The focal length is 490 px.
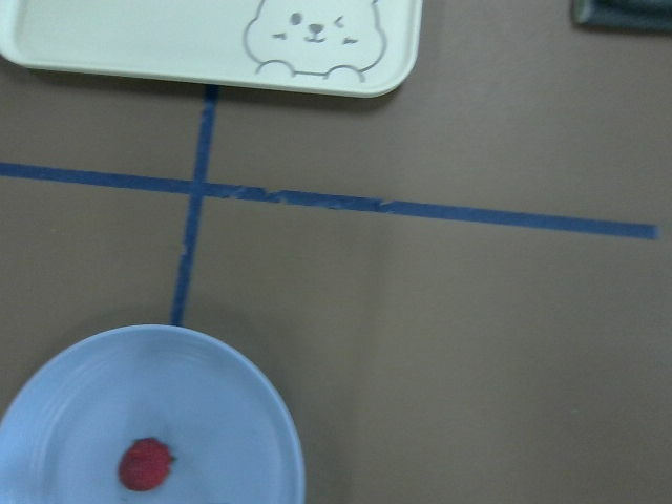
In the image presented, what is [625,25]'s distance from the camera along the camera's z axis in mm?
348

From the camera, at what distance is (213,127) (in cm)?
35.1

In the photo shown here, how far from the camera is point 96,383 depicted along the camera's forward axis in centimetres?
32.5

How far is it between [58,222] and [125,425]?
0.151 meters

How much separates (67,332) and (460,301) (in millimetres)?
274

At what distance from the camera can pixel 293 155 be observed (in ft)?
1.142

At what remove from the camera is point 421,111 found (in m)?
0.350

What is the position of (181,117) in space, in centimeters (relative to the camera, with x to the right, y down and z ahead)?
(-11.3, -9.7, 35.2)

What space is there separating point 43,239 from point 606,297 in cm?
39.5

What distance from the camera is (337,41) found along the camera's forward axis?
1.162 ft

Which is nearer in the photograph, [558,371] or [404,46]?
[558,371]

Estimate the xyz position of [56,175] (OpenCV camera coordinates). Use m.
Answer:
(-0.203, -0.054, 0.350)

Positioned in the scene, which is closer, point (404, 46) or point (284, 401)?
point (284, 401)

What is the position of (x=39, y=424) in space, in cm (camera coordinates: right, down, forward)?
(-19.5, 11.4, 31.6)

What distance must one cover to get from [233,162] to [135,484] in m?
0.221

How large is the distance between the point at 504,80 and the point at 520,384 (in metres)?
0.215

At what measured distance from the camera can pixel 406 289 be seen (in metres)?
0.337

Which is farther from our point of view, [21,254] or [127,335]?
[21,254]

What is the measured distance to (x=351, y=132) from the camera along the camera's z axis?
0.349m

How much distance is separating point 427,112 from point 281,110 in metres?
0.105

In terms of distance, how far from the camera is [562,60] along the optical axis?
35.1 cm
